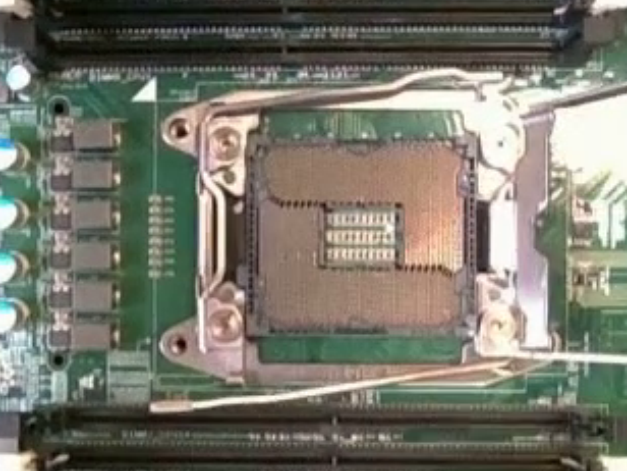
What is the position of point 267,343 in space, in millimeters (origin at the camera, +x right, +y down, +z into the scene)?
(-12, 28, 206)

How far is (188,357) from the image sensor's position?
0.672 feet

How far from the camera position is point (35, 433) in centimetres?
19.3

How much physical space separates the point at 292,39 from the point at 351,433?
0.335 ft

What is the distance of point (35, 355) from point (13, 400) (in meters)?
0.013

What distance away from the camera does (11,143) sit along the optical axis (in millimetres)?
203

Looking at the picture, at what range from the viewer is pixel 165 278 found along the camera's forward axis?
208mm

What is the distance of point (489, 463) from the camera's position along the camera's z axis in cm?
20.2

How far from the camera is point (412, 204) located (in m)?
0.210

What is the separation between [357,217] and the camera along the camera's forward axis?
0.687 ft

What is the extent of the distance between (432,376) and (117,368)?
0.268 feet

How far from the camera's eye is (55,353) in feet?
0.676

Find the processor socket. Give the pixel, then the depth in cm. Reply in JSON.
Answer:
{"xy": [355, 233], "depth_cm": 21.0}

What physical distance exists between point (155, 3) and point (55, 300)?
0.082 metres

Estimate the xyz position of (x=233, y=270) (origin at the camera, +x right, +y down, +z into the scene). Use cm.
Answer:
(-2.1, 0.9, 20.7)
